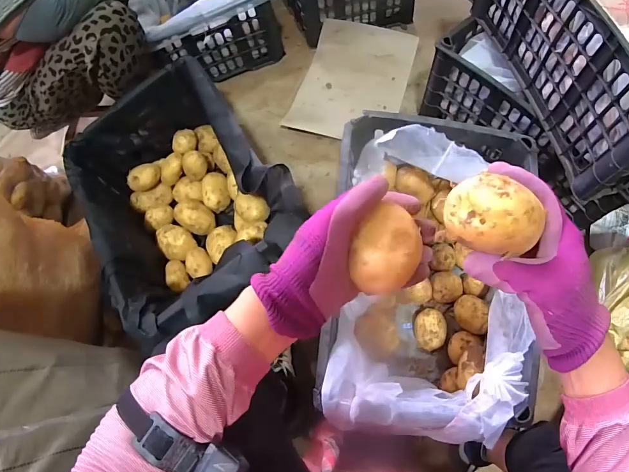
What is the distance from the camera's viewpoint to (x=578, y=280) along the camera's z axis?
0.746ft

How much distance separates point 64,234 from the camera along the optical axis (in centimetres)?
70.3

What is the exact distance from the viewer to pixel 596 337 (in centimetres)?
21.7

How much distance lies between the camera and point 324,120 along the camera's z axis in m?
0.973

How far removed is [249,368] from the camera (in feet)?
0.972

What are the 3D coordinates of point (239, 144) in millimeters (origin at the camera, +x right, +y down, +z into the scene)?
(-131, -160, 659)

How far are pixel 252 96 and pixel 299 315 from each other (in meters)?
0.878

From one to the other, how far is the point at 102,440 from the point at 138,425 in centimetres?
3.7

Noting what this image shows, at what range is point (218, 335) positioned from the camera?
0.291 meters

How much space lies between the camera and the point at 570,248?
23.9 centimetres

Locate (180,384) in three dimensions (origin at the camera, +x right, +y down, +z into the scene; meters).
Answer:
(-0.106, 0.109, 0.275)

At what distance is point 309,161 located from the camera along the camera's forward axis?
949 millimetres

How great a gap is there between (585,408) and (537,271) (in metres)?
0.126

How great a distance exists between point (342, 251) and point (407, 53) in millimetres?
895

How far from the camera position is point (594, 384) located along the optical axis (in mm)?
232

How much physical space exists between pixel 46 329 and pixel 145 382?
19.16 inches

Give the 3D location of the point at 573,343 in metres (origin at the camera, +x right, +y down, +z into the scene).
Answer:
(0.184, 0.069, 0.227)
